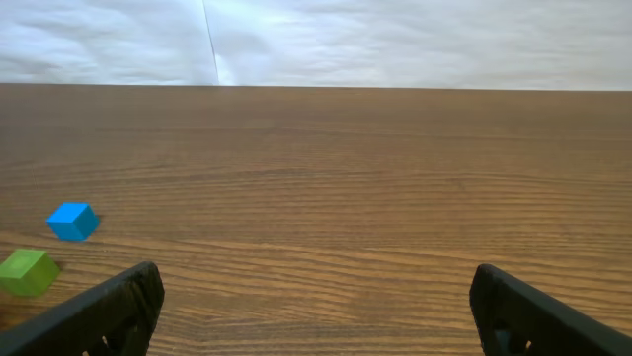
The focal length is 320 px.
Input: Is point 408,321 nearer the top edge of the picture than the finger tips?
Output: No.
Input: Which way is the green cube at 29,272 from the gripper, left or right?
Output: Left.
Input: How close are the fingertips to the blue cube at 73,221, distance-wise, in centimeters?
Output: Approx. 30.1 centimeters.
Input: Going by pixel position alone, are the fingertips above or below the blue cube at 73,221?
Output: Below.
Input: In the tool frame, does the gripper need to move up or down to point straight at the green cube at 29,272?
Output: Down.
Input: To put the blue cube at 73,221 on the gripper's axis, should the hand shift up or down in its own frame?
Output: Down.
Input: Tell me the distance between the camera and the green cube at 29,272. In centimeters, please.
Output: Approx. 25.1 centimeters.
